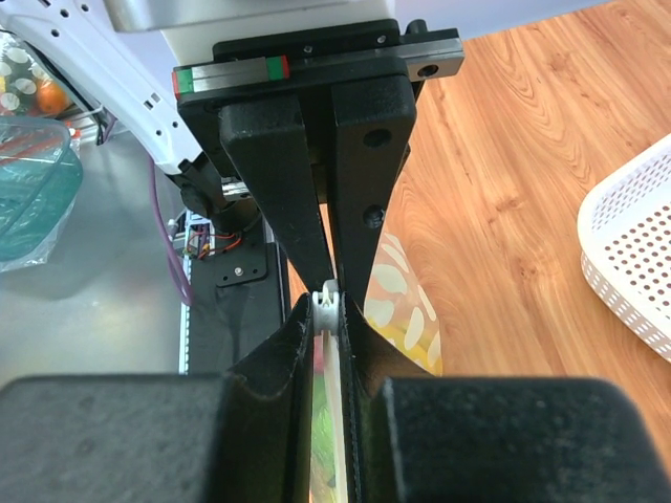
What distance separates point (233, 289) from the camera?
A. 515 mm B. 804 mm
A

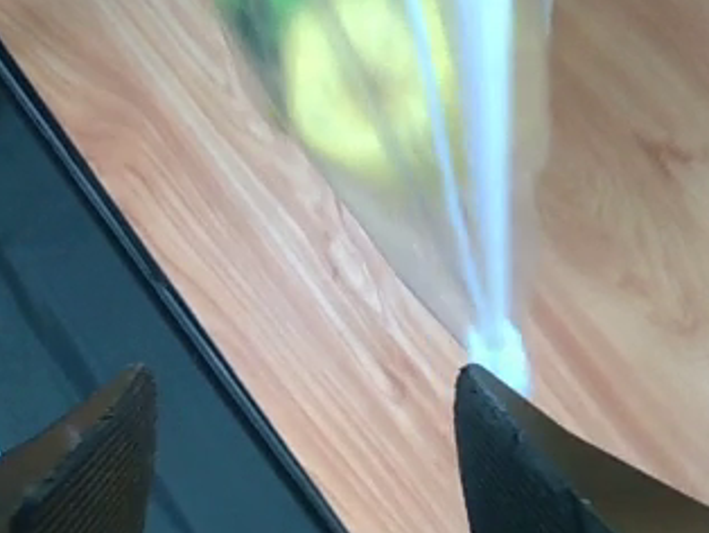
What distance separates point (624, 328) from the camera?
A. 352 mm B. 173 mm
A

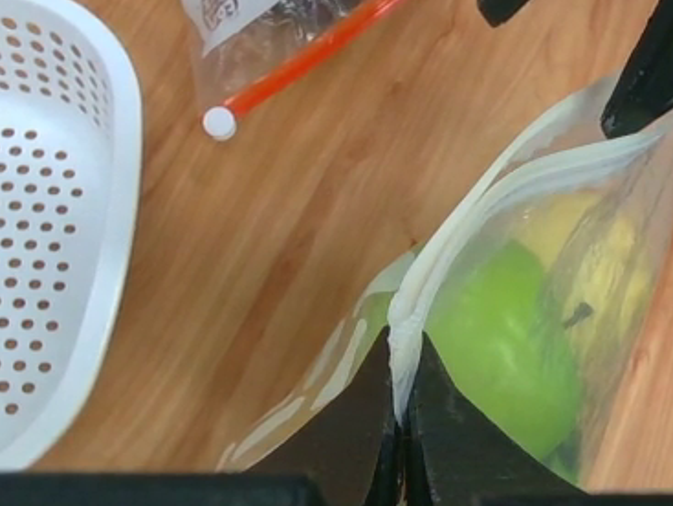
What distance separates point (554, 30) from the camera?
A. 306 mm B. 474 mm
B

